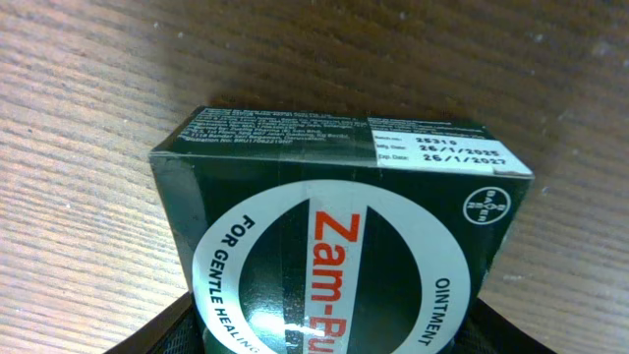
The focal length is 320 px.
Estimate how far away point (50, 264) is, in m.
0.102
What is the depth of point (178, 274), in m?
0.101
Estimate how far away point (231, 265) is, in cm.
6.2
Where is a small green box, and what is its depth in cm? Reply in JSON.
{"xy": [341, 214], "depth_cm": 5.6}
